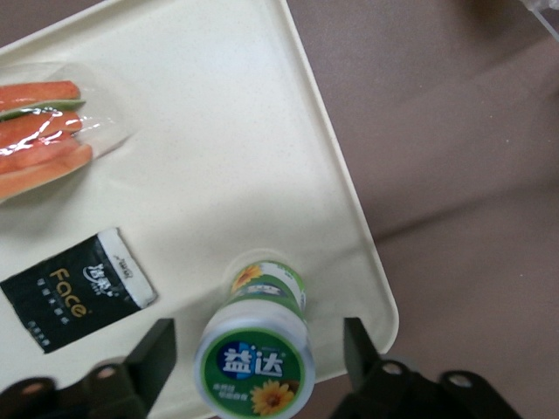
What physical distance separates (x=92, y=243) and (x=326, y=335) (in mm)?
161

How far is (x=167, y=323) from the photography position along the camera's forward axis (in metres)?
0.13

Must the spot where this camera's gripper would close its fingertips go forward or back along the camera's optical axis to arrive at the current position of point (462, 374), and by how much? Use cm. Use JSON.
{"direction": "back", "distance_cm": 6.0}

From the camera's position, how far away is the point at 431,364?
235mm

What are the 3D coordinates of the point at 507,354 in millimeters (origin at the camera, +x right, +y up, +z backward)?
(157, -101, -232)

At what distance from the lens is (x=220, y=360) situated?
0.474 ft

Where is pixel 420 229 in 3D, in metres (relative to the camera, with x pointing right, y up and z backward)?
(0.089, -0.012, -0.219)

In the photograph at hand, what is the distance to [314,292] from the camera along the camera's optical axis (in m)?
0.23

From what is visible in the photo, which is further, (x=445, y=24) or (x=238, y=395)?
(x=445, y=24)

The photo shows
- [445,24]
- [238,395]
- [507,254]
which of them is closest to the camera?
[238,395]

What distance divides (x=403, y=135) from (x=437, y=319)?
126 millimetres

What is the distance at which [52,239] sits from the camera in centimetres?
22.5

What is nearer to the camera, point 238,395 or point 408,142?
point 238,395

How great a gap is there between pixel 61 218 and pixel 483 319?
29.3 cm

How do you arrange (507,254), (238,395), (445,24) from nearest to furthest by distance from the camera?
(238,395) → (445,24) → (507,254)

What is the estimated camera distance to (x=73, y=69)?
8.10 inches

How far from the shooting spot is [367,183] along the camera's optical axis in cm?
21.5

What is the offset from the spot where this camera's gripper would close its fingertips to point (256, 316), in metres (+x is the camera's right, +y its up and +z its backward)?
(-0.002, 0.007, 0.010)

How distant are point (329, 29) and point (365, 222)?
0.12 metres

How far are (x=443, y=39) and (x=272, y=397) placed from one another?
216 mm

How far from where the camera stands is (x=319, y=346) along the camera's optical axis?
0.23 metres

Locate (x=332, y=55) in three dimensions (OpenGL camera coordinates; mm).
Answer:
(30, 94, -203)

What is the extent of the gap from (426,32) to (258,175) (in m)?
0.13

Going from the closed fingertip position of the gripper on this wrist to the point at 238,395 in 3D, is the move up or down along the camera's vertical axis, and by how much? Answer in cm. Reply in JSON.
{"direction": "down", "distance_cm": 2.8}

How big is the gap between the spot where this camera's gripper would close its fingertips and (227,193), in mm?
93

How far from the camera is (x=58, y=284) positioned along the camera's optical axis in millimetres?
200
